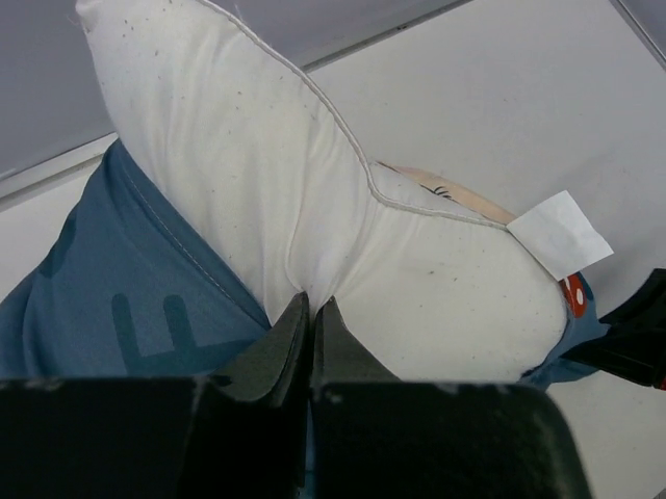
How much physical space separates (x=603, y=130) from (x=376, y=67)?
35.2 cm

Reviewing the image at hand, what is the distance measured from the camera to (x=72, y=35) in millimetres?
359

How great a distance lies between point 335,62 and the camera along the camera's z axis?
0.581 metres

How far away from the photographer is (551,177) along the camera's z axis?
57.5cm

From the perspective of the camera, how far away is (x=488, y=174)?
0.565m

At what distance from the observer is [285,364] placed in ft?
0.276

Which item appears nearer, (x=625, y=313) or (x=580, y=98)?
(x=625, y=313)

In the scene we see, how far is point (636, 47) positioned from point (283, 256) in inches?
30.43

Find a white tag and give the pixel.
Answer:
(560, 235)

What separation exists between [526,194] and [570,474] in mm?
600

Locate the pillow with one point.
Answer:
[343, 239]

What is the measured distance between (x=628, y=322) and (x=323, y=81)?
463mm

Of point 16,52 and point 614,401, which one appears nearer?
point 16,52

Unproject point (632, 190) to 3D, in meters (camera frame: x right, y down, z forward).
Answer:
(0.437, -0.093, 0.585)

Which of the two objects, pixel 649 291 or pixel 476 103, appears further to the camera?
pixel 476 103

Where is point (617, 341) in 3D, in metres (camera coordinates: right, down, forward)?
(0.274, 0.082, 0.385)

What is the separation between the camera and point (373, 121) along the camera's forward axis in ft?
1.849

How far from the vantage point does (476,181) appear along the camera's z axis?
1.837ft

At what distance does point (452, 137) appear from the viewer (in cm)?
57.1
